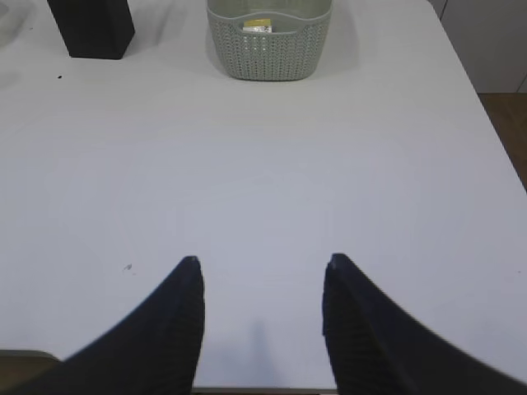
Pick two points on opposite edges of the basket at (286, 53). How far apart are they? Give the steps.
Real size ≈ 13.5 cm
Edges: (213, 40), (324, 40)
Size in the image = 324 − 213 = 111 px
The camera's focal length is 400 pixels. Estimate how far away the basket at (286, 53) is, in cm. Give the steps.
Distance = focal length × real size ÷ size in the image = 400 × 13.5 ÷ 111 = 48.6 cm
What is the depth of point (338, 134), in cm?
46.7
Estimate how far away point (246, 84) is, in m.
0.53
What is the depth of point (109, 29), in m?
0.53
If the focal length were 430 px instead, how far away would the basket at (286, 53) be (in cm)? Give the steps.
Distance = focal length × real size ÷ size in the image = 430 × 13.5 ÷ 111 = 52.3 cm
